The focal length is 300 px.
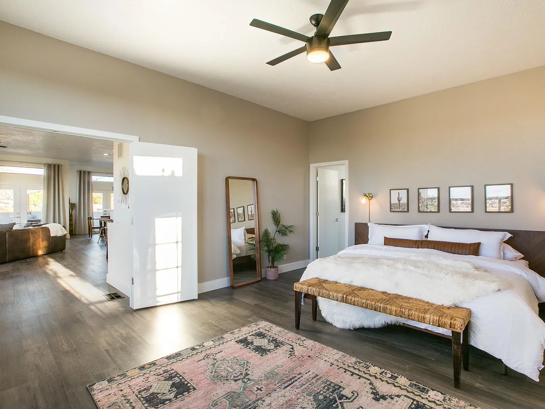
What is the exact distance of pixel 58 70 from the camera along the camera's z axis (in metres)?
3.27

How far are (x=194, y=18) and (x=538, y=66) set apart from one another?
163 inches

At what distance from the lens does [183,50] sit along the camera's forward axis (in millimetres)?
3401

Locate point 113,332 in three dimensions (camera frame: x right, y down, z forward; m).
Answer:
(-1.60, 1.29, 3.05)

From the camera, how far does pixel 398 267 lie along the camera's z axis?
2911mm

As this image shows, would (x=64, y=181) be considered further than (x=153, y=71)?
Yes

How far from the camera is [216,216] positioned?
4687 millimetres

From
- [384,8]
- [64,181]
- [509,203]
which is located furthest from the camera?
[64,181]

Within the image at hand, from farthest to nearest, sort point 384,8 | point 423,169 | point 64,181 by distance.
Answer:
point 64,181 > point 423,169 > point 384,8

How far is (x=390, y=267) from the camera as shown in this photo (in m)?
2.94

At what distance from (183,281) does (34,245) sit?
5.56 meters

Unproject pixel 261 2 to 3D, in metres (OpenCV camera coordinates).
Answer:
(-0.09, -1.74, 2.57)

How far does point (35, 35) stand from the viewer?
3135 millimetres

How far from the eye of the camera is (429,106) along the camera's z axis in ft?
14.9

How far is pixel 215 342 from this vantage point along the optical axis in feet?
9.10

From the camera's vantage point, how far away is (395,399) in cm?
190

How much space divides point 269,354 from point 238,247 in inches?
99.1

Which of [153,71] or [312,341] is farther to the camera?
[153,71]

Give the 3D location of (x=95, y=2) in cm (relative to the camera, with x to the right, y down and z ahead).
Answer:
(-152, -173, 261)

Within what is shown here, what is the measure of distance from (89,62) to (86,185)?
392 inches

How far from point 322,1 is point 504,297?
9.19 ft

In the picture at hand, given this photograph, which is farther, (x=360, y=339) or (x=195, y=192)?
(x=195, y=192)

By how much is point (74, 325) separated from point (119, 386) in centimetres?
147
